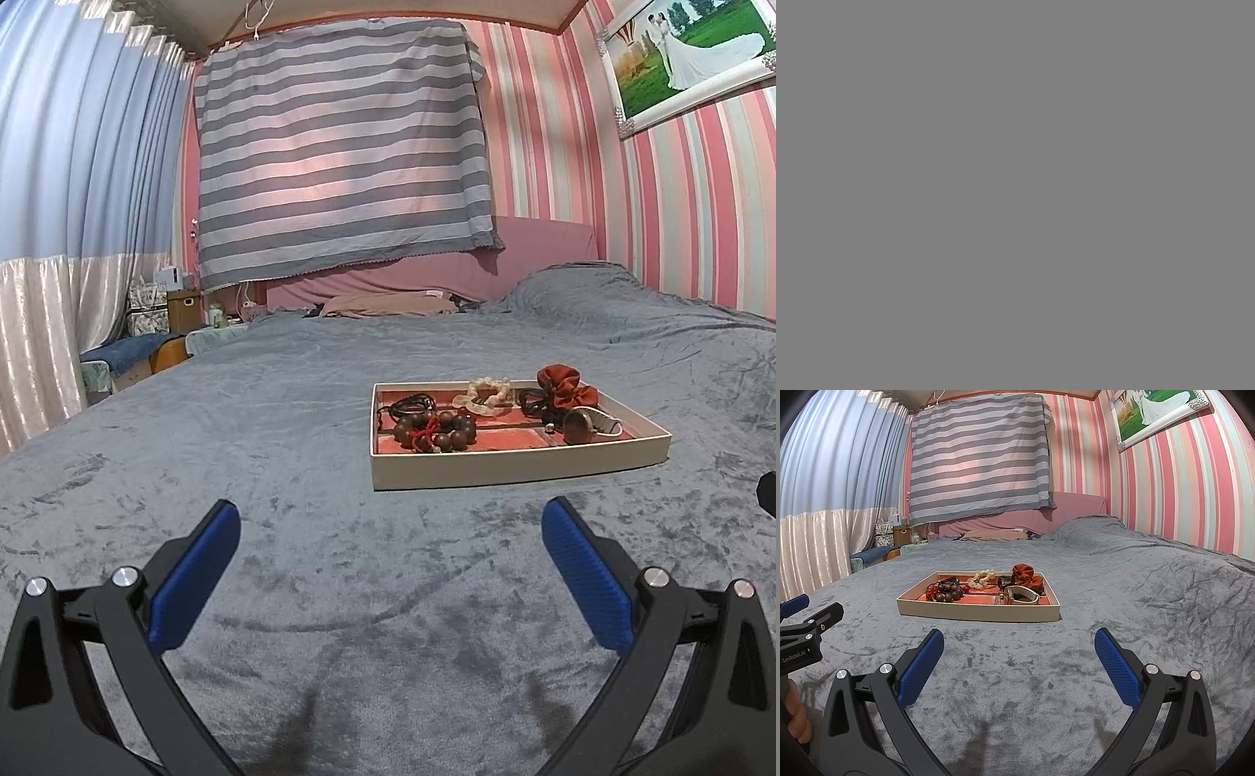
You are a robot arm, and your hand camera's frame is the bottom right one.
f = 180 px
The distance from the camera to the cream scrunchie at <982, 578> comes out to 542 mm.
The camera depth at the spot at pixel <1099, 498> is 1926 mm.
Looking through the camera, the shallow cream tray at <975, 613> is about 327 mm away.
